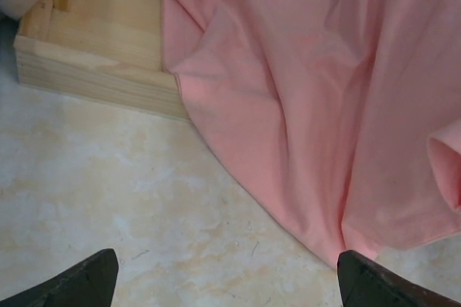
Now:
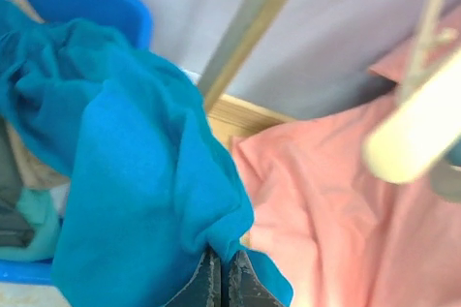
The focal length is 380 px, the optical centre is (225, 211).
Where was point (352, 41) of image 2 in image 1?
out of view
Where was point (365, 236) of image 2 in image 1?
[343, 87]
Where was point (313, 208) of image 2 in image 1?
[271, 55]
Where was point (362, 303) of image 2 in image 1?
[343, 173]
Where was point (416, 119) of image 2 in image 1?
out of view
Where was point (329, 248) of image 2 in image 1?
[296, 104]
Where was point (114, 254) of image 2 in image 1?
out of view
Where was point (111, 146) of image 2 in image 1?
out of view
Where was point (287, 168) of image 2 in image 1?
[236, 9]
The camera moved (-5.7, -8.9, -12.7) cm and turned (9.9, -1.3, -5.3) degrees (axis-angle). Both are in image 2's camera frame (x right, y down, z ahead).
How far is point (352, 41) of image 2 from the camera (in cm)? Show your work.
Same point in image 1: out of view, so can't triangulate
Depth by eye ≈ 58.7 cm
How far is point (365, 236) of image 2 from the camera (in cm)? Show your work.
Same point in image 1: (343, 87)
Lens distortion: small
Without the rotation = (343, 87) rotated by (-9.9, 1.3, 5.3) degrees = (356, 167)
Shift in y = 167 - 236 = -69 px
Pixels from centre = 167 - 211 = -44 px
Depth = (focal length · move down - pixels from centre · move ahead) / shift = (380 · (-8.9) - (-44) · (-12.7)) / (-69) = (-3382 - 558.8) / (-69) = -3940.8 / (-69) = 57.1 cm
